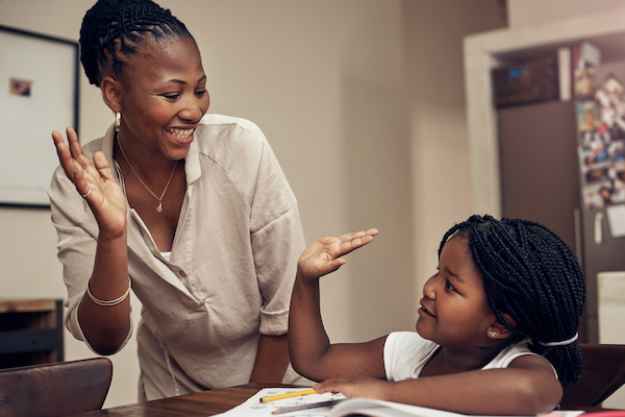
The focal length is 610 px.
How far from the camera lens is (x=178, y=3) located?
294 cm

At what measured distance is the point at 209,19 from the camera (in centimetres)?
311

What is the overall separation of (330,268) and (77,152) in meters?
0.47

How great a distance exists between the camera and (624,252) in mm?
2930

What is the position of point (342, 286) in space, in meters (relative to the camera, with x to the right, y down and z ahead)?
(0.18, 0.48, 3.76)

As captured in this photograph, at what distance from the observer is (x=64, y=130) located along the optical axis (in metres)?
2.52

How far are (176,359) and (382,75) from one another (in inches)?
129

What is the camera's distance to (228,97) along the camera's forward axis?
10.3 feet

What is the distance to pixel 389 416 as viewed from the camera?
60 centimetres

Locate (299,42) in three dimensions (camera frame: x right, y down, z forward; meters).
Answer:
(-0.08, -0.98, 3.59)

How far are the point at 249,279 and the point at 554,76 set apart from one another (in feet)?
8.51

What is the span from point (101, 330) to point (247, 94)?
2.31m

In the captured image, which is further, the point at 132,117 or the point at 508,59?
the point at 508,59

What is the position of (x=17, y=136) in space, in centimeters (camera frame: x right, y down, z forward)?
(-118, -29, 242)

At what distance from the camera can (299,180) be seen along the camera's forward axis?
351 centimetres

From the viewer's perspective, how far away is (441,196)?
15.5 ft

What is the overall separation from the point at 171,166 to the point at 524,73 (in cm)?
257

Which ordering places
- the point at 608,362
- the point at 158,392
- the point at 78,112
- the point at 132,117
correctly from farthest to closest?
the point at 78,112 > the point at 158,392 > the point at 132,117 > the point at 608,362

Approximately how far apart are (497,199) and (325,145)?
1.06 m

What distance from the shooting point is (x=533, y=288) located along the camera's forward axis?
78cm

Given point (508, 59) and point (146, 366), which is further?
point (508, 59)

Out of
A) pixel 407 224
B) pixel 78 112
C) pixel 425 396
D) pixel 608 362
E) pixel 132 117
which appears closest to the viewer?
pixel 425 396

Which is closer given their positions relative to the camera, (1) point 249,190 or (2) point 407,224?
(1) point 249,190
